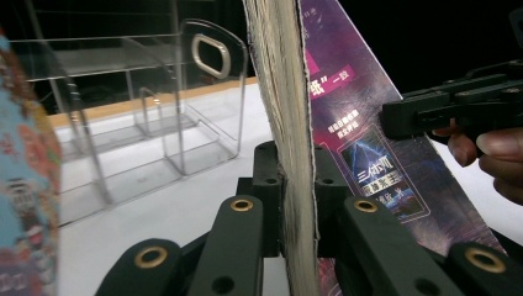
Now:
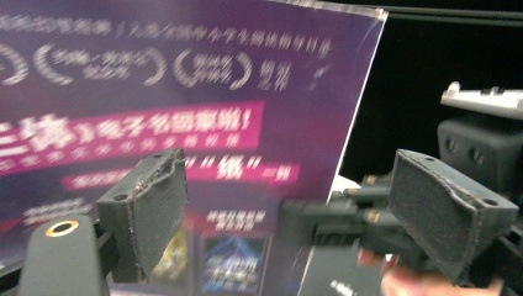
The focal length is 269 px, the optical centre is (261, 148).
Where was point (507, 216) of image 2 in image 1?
on the gripper
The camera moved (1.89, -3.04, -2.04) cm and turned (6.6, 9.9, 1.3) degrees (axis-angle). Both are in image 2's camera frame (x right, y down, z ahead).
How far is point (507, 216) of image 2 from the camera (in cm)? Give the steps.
Match in image 1: it moves with the camera, so can't triangulate
Depth by eye ≈ 6.4 cm
